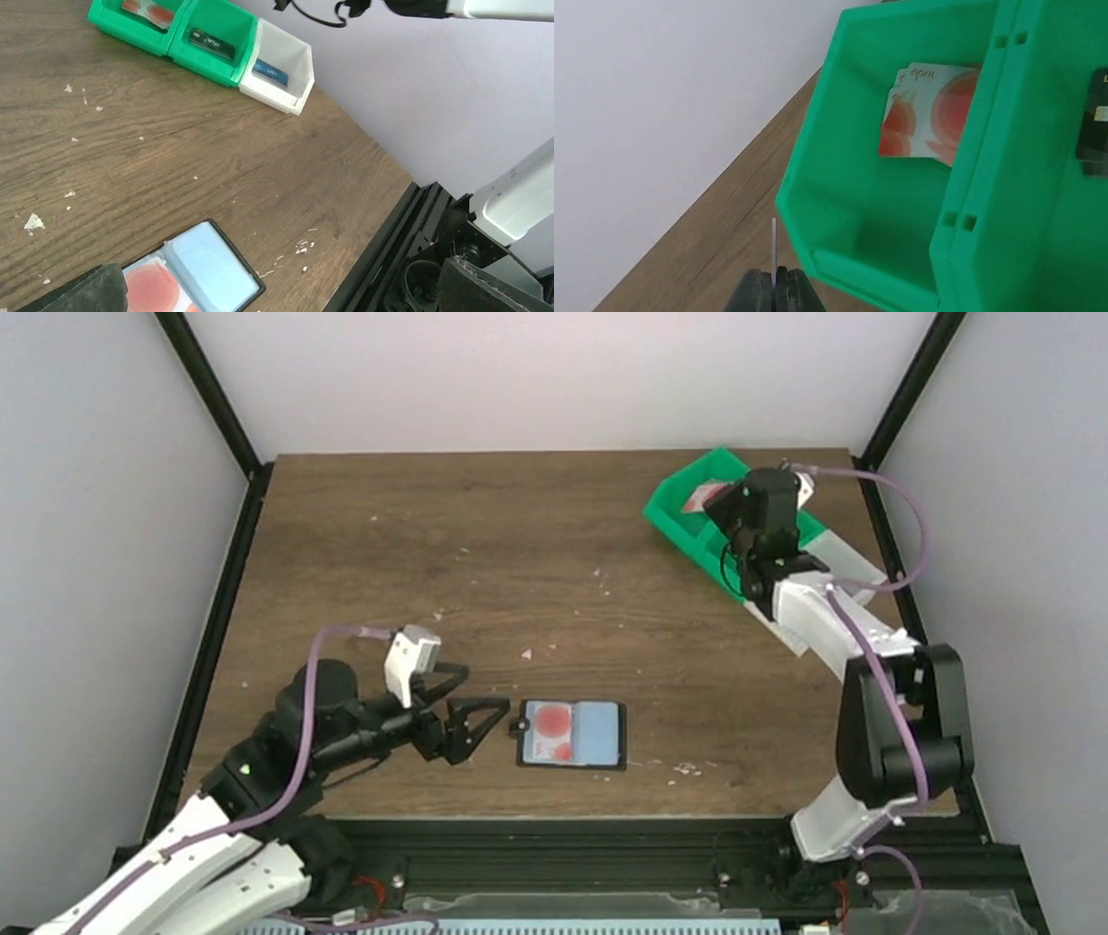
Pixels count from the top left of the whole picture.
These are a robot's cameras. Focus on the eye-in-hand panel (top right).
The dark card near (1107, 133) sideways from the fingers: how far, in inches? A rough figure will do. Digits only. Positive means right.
+7
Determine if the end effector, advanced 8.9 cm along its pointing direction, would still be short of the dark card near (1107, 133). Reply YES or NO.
YES
